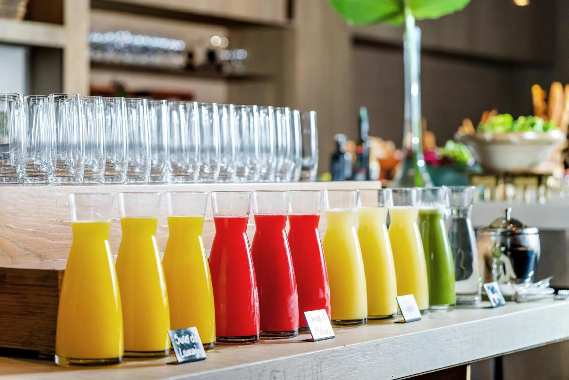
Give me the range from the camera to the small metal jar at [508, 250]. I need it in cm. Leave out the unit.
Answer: 257.1
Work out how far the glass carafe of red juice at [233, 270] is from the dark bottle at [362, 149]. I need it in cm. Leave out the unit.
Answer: 259.0
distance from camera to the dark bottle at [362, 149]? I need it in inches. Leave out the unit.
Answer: 180.3
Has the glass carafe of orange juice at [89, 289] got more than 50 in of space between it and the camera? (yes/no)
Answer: yes
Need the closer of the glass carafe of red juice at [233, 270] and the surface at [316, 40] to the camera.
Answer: glass carafe of red juice at [233, 270]
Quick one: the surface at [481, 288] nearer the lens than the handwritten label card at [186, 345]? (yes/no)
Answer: no
